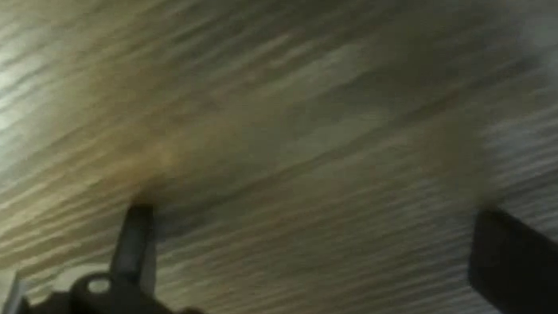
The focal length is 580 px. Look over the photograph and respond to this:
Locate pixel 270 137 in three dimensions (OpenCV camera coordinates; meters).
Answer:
(-0.002, -0.005, 0.140)

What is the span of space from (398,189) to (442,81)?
0.031 m

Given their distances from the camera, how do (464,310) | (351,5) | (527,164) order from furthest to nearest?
(464,310), (527,164), (351,5)

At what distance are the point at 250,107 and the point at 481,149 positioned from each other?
0.183 feet

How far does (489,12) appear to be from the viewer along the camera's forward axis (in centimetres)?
12.3

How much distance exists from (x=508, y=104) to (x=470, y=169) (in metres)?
0.019

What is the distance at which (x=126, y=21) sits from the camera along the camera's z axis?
0.122m

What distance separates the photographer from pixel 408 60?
12.9 cm

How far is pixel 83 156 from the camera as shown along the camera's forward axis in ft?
0.468

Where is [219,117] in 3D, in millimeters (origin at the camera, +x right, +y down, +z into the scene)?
(-14, -9, 136)

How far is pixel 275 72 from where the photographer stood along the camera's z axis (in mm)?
130

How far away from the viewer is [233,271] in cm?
16.8

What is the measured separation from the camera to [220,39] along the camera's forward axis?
12.5 cm

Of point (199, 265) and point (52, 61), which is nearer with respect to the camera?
point (52, 61)

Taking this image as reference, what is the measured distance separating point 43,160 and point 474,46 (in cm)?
10.4

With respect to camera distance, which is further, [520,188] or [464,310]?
[464,310]

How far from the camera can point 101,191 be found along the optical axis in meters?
0.149

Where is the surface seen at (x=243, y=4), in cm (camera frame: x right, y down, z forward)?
(-0.7, -3.2, 12.1)

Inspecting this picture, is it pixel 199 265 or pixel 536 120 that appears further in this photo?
pixel 199 265

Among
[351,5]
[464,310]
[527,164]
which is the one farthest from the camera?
[464,310]

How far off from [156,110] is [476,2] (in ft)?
0.237

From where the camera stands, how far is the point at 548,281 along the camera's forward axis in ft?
0.437

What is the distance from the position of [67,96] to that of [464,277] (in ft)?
0.387
